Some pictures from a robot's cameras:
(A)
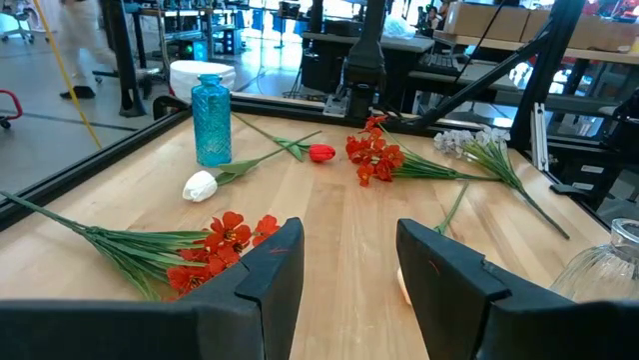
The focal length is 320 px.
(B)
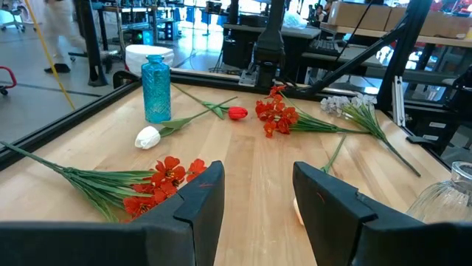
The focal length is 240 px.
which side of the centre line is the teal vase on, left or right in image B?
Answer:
left
